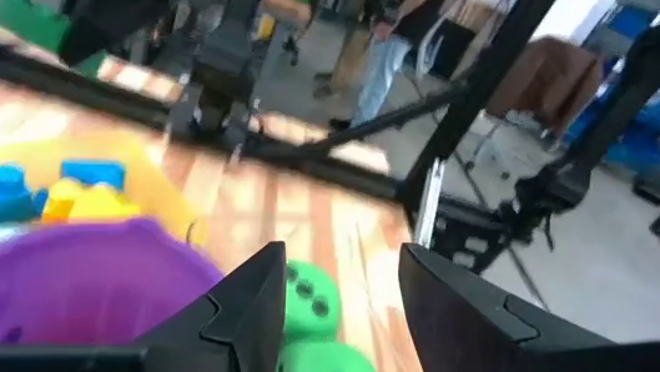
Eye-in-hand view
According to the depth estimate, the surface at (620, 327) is 2.45 m from the camera.
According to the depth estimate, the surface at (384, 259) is 0.60 m from the camera.
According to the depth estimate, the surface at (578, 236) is 3.26 m from the camera.
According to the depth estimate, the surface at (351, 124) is 2.80 m from the camera.
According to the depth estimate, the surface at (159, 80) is 0.74 m from the camera.
